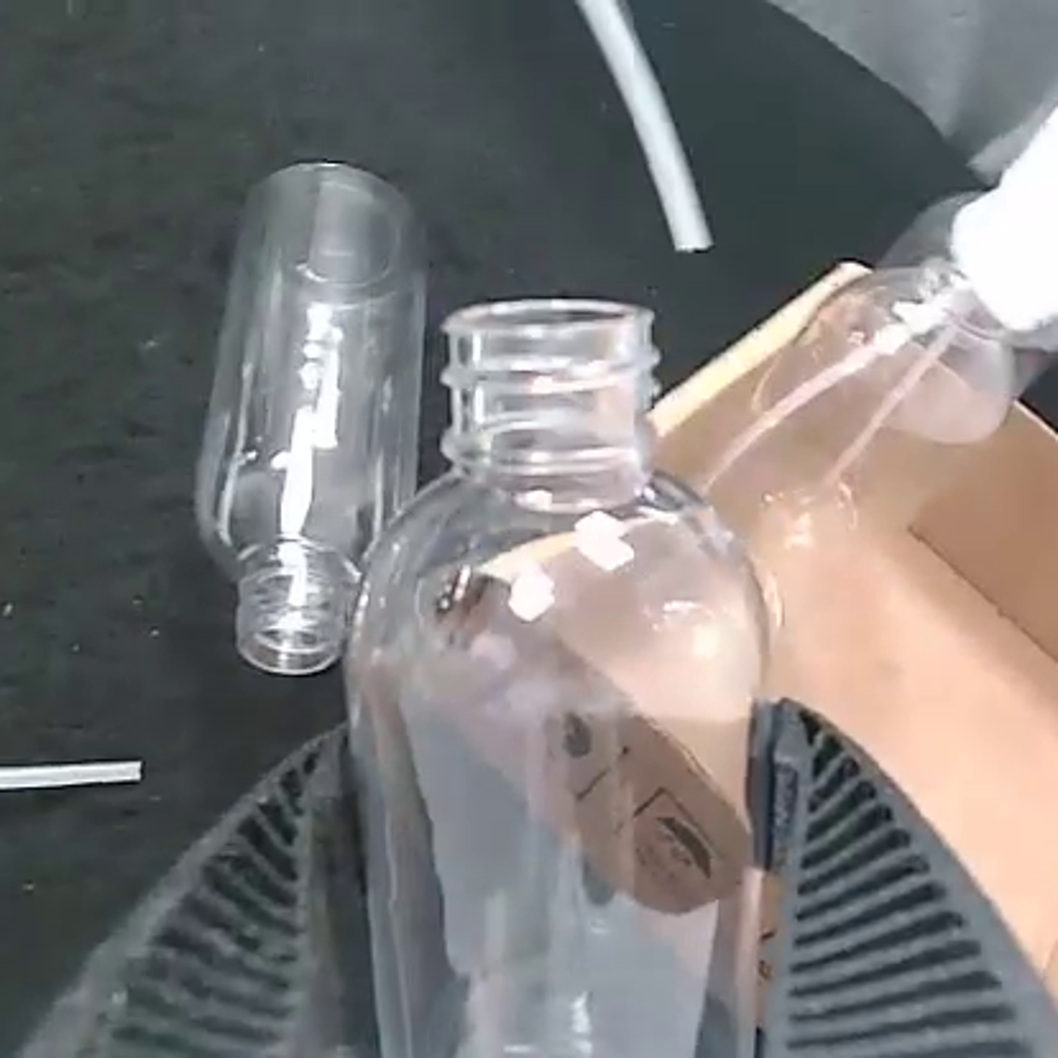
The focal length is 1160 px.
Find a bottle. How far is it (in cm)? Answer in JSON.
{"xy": [555, 650], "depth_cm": 10.7}
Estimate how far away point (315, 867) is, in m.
0.109
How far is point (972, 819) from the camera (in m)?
0.272
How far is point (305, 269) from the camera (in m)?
0.236
